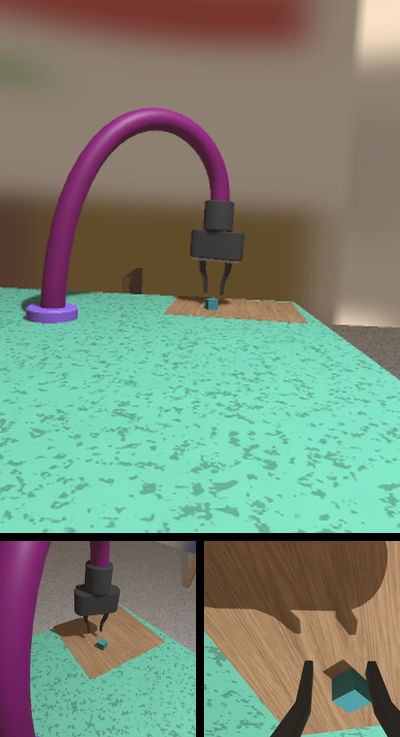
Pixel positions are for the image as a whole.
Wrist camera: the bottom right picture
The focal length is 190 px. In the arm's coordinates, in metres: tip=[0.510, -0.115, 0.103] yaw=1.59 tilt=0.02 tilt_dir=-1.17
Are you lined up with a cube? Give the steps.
Cube: at (350, 691)
Spot straight below the gripper: (338, 641)
Error right in the picture ≈ 0.010 m
Error up in the picture ≈ -0.030 m
Picture right, in the arm's axes = (cos(yaw), sin(yaw)) = (cos(1.59), sin(1.59)) = (-0.019, 1.000)
Picture up, in the arm's axes = (-sin(yaw), cos(yaw)) = (-1.000, -0.019)
Move = error right × picture right + error up × picture up = 0.010 × (-0.019, 1.000) + (-0.030) × (-1.000, -0.019) = (0.030, 0.011) m
New position = tip + move = (0.510, -0.115) + (0.030, 0.011) = (0.540, -0.104) m
Distance to move = √(0.030² + 0.011²) = 0.032 m
Lined up (within 0.02 m)? 0.032 ≥ 0.02, so no
